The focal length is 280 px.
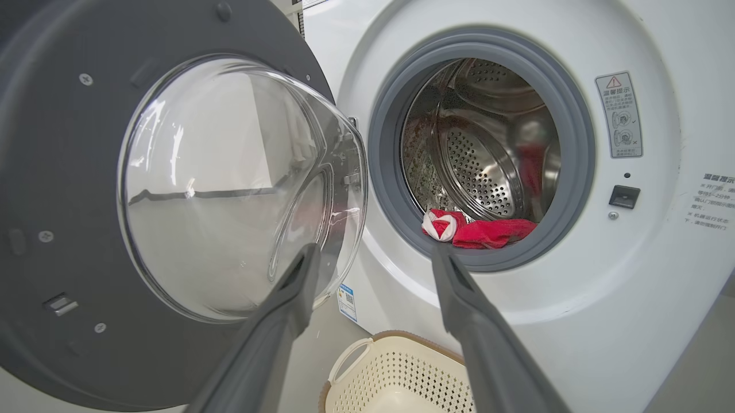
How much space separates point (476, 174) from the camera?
0.783 m

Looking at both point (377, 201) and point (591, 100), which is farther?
point (377, 201)

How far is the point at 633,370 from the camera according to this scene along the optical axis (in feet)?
1.050

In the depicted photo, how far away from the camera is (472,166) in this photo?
0.785 meters

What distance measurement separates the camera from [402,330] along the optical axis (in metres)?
0.617

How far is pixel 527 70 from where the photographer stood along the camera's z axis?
0.305m

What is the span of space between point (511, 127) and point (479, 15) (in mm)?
414

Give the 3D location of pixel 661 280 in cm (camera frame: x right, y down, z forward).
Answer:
(29.9, 5.1, 27.3)

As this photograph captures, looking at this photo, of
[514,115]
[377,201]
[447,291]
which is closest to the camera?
[447,291]

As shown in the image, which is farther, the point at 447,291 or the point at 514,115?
the point at 514,115

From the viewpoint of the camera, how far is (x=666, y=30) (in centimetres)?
21.1

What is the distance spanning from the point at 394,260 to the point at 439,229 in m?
0.115

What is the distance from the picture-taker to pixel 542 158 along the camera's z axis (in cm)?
64.6

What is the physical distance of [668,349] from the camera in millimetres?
287

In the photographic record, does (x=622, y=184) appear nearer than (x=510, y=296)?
Yes

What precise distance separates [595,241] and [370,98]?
1.266ft

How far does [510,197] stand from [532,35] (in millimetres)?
501

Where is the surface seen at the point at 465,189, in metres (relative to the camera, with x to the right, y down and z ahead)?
(0.289, -0.121, 0.823)

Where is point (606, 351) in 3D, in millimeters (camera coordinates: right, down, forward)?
(294, 149, 335)

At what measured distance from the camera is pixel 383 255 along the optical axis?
589 millimetres

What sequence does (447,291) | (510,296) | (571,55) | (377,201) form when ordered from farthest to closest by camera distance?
(377,201), (510,296), (571,55), (447,291)

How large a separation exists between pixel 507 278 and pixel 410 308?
0.698ft

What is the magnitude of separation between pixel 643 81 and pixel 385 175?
1.198ft
